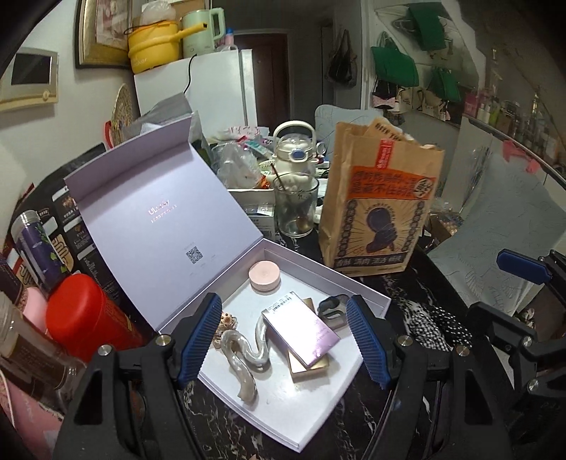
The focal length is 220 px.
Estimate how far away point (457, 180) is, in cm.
119.6
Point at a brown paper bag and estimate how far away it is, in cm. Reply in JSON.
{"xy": [382, 209], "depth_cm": 27.4}
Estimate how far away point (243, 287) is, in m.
0.349
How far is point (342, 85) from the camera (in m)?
1.788
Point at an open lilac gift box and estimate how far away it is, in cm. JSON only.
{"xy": [320, 412], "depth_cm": 20.0}
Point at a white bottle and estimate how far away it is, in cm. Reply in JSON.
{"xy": [295, 151], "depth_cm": 42.1}
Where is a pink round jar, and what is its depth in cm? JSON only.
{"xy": [264, 277], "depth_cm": 33.7}
